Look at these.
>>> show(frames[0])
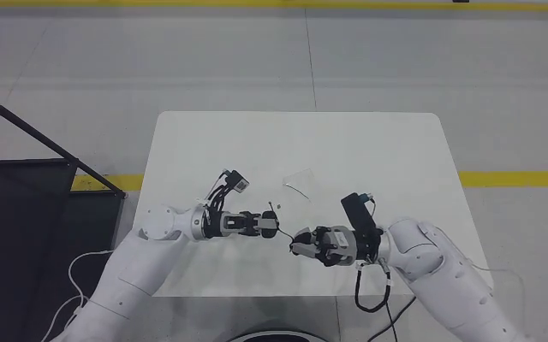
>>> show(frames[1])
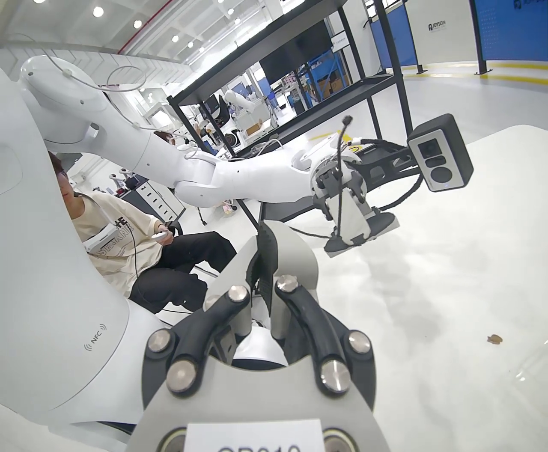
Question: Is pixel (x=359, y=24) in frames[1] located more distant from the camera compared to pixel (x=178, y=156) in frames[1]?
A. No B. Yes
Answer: B

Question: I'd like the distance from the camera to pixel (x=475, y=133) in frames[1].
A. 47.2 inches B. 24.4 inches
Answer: A

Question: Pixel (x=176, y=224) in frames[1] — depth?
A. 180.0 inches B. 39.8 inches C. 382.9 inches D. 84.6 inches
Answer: B

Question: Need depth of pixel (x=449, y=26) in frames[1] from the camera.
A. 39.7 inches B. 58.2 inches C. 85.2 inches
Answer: B

